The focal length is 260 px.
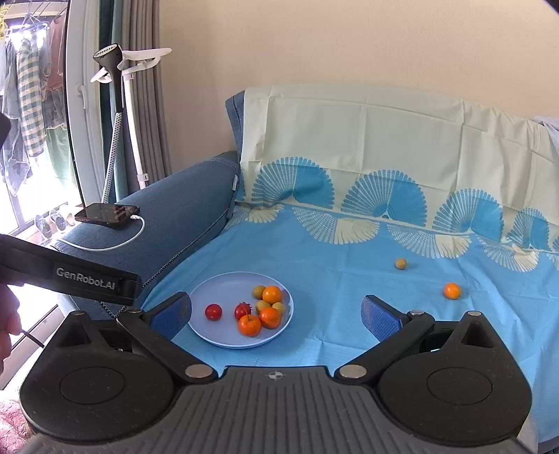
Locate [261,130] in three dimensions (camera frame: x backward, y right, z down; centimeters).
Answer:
(-78.4, -4.8, -32.9)

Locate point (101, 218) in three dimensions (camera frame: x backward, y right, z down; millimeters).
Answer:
(-436, -351, -31)

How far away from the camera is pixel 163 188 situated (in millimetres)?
617

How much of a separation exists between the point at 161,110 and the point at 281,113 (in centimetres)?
64.7

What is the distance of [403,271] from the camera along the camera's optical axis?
1.832 ft

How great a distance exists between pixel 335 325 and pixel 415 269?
271 mm

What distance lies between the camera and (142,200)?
1.783 feet

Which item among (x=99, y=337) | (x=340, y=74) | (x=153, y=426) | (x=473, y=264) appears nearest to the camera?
(x=153, y=426)

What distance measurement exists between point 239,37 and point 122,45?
1.567ft

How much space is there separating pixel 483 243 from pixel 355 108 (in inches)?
22.11

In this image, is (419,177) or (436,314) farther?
(419,177)

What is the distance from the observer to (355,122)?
2.306 feet

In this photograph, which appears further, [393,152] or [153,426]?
[393,152]

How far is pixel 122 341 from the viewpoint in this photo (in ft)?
0.247

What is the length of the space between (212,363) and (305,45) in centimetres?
96.4

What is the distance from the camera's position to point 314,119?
735 millimetres

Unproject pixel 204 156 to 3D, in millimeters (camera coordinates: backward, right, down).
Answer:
(-1108, -325, -348)

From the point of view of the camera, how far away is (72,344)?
0.207ft

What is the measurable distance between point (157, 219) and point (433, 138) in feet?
2.563

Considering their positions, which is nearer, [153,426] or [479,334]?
[153,426]

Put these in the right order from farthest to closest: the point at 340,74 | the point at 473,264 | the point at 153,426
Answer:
the point at 340,74
the point at 473,264
the point at 153,426

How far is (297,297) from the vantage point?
0.509 meters

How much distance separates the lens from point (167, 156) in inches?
44.85
